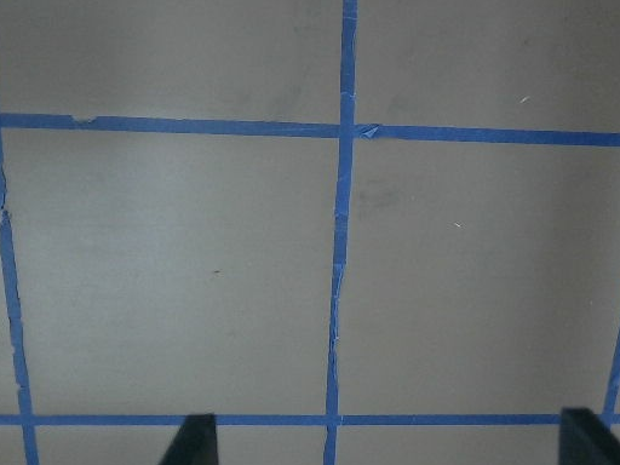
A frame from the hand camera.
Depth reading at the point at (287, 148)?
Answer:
about 40.1 centimetres
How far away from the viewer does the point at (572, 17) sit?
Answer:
about 37.5 centimetres
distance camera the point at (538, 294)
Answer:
about 43.6 centimetres
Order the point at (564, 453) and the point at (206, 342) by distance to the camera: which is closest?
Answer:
the point at (564, 453)
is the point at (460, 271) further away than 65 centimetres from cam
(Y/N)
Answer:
N
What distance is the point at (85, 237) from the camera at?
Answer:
about 41.9 centimetres
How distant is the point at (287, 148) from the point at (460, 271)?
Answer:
about 16.3 centimetres
